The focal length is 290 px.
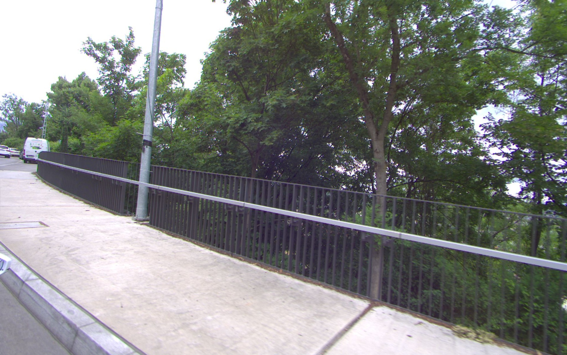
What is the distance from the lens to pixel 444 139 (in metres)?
12.5

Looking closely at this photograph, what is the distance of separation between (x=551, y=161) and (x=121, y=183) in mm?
10632

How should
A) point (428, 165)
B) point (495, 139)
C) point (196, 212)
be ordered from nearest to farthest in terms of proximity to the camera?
point (196, 212), point (495, 139), point (428, 165)

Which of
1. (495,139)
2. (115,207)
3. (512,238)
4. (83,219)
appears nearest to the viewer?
(83,219)

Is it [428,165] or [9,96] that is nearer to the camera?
[428,165]

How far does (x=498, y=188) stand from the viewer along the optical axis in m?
10.3

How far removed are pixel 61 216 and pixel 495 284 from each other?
54.7 feet

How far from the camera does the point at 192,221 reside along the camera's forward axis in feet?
18.6

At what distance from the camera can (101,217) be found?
6842mm

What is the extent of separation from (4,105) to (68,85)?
3541cm

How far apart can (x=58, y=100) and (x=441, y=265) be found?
55.6 meters

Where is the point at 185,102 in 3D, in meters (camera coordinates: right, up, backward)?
(-3.20, 2.54, -9.33)

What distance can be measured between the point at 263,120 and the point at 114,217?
4349mm

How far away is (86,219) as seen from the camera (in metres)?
6.42

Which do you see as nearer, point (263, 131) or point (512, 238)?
point (263, 131)

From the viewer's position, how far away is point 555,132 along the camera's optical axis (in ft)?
18.4

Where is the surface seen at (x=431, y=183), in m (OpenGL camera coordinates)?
(6.26, 0.09, -12.44)

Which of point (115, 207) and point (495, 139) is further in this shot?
point (495, 139)

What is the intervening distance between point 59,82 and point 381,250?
56.7 m

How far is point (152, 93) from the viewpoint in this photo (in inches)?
278

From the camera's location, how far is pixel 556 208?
8.12 m

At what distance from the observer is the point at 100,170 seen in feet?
27.1

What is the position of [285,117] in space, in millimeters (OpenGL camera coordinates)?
(27, 1968, -8844)
